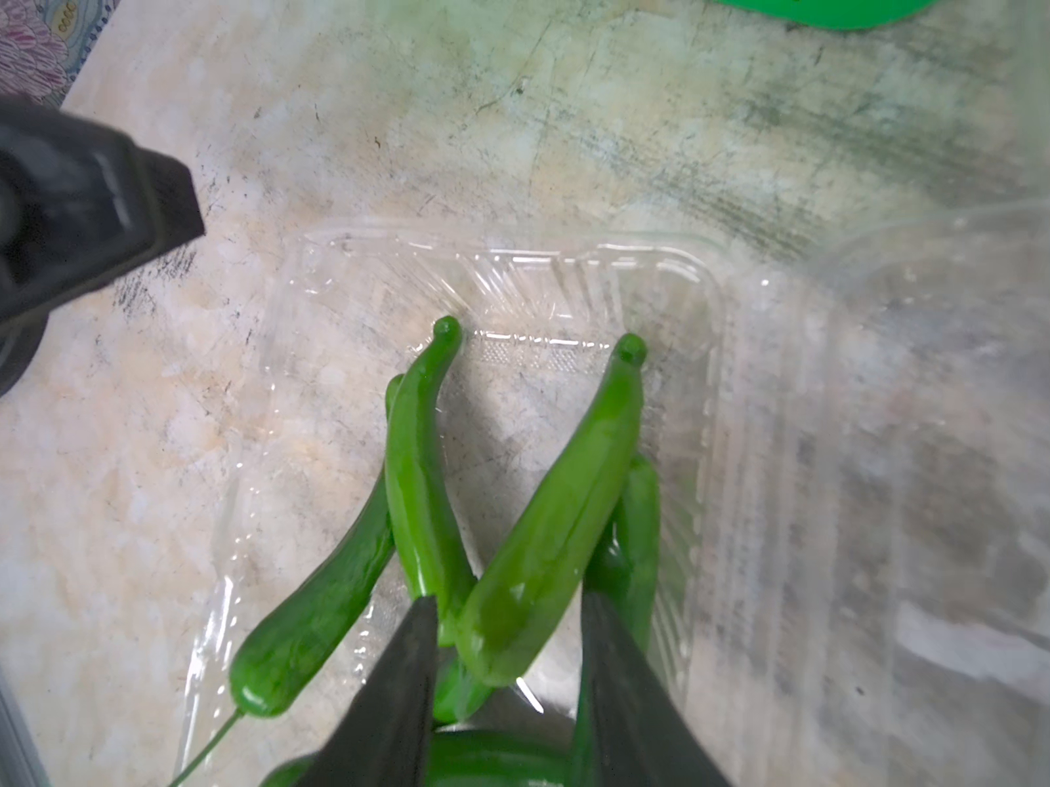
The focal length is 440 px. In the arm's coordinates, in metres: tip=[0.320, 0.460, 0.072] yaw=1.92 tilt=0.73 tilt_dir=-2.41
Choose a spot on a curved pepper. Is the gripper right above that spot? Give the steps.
Curved pepper: pixel (521, 597)
Going straight down, the gripper lands at: (511, 628)
Offset right in the image ≈ 0.002 m
Offset up in the image ≈ 0.007 m
Image right, in the arm's axes = (cos(yaw), sin(yaw)) = (cos(1.92), sin(1.92)) = (-0.342, 0.940)
Image up, in the arm's axes = (-sin(yaw), cos(yaw)) = (-0.940, -0.342)
Move = offset right × image right + offset up × image up = 0.002 × (-0.342, 0.940) + 0.007 × (-0.940, -0.342) = (-0.007, -0.001) m
New position = tip + move = (0.320, 0.460) + (-0.007, -0.001) = (0.313, 0.459) m
Length of the move = √((-0.007)² + (-0.001)²) = 0.007 m
Lined up (within 0.02 m)? 0.007 < 0.02, so yes
